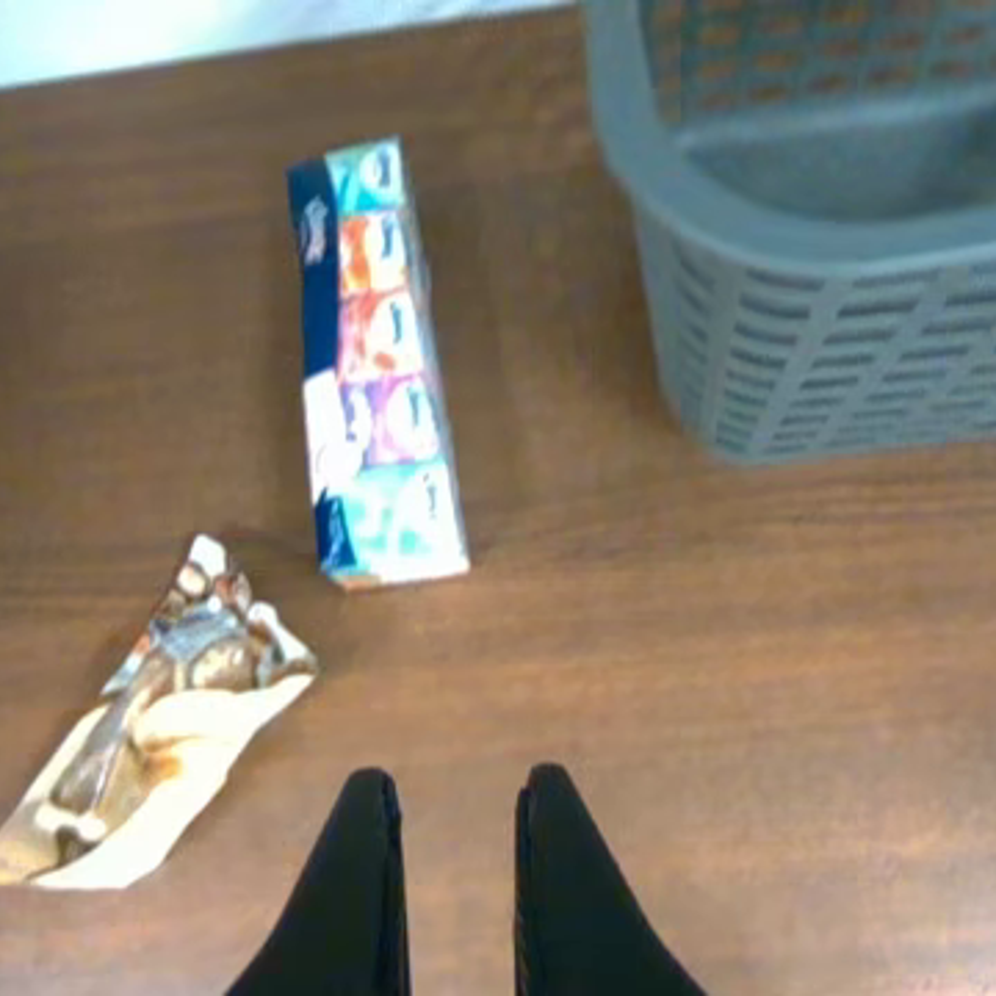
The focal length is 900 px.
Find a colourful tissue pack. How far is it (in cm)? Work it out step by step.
Position in the image: (388, 527)
Edge pixels: (304, 374), (436, 355)
Size in the image = sqrt((436 - 304)**2 + (374 - 355)**2) = 133 px
Actual size ~ 7.4 cm
Depth = focal length * actual size / size in the image = 900 * 7.4 / 133 = 50.1 cm
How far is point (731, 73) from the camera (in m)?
0.52
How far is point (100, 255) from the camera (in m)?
0.61
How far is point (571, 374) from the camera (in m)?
0.55
